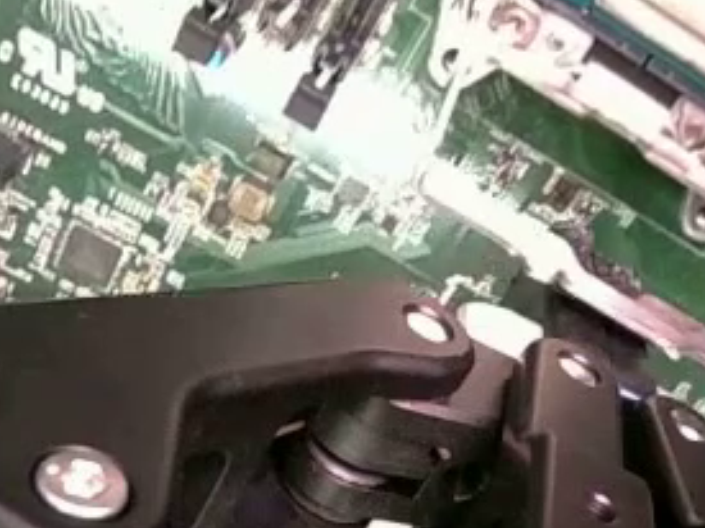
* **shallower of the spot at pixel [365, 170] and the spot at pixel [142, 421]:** the spot at pixel [142, 421]
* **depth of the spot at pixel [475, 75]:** 18.7 cm
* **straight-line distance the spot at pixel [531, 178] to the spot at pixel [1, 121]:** 10.2 cm
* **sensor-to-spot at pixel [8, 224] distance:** 21.8 cm
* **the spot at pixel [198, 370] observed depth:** 9.0 cm
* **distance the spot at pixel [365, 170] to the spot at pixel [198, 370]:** 11.4 cm
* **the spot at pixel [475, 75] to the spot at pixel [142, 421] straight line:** 12.2 cm
